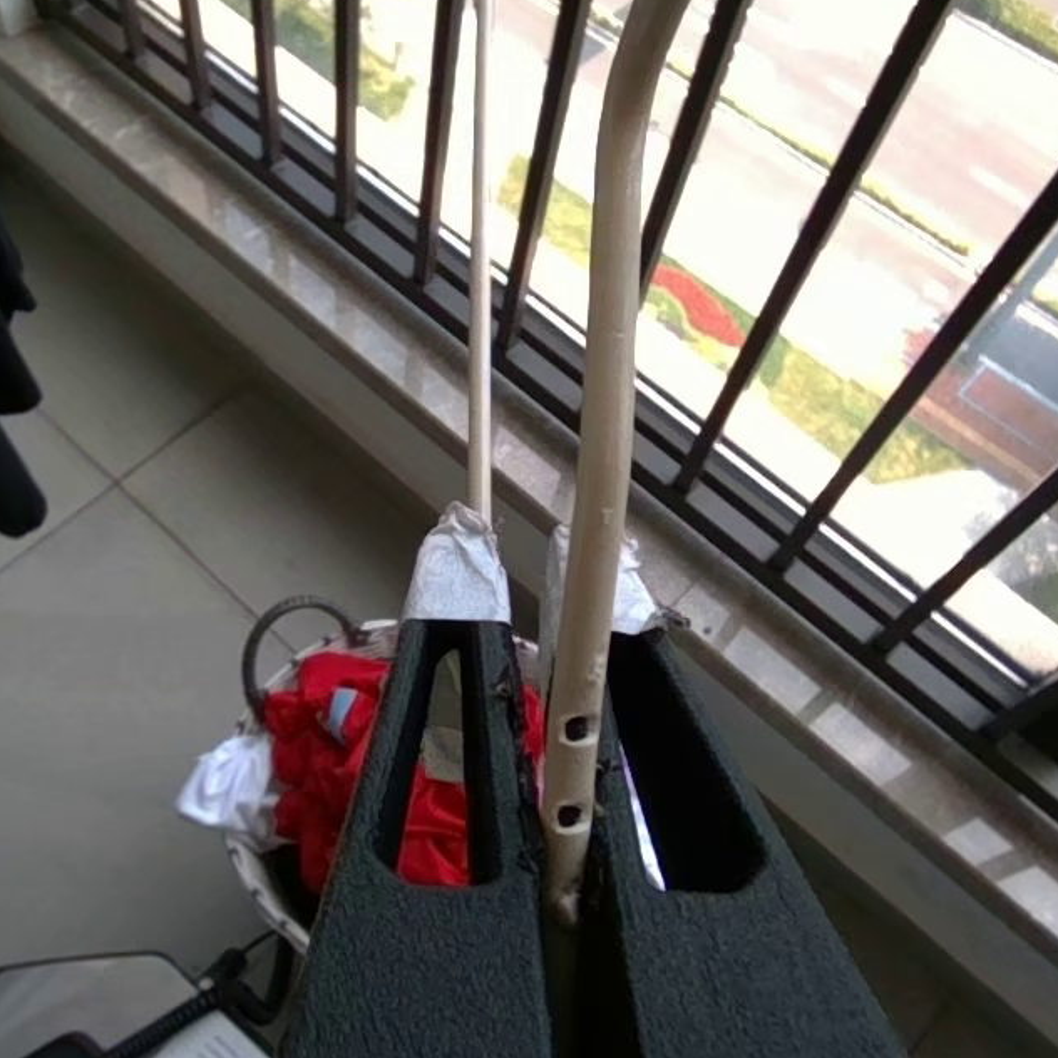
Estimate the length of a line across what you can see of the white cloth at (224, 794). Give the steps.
True span: about 8.7 cm
Edge pixels: (177, 798), (277, 791)
Span in the image = sqrt((277 - 177)^2 + (798 - 791)^2) = 100 px
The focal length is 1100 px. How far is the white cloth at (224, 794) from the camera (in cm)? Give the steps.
Distance from the camera = focal length * true span / span in the image = 1100 * 8.7 / 100 = 95.7 cm
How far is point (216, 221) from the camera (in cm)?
131.7
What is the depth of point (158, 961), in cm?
96.3
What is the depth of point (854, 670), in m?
1.093
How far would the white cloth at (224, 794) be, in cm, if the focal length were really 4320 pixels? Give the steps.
Distance from the camera = focal length * true span / span in the image = 4320 * 8.7 / 100 = 375.8 cm
